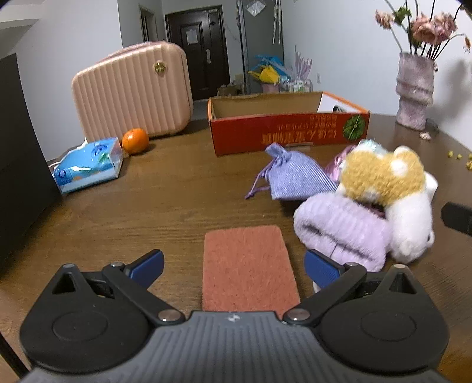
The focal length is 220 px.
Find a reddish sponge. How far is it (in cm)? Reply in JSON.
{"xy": [249, 267], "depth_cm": 16.3}
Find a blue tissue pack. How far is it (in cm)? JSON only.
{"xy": [88, 165], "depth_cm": 33.7}
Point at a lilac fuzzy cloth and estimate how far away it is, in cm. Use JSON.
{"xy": [342, 233], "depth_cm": 17.3}
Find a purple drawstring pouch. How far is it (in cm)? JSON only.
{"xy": [295, 177], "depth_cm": 24.4}
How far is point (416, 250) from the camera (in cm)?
15.2
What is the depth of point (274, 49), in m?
2.418
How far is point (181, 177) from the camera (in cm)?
34.7
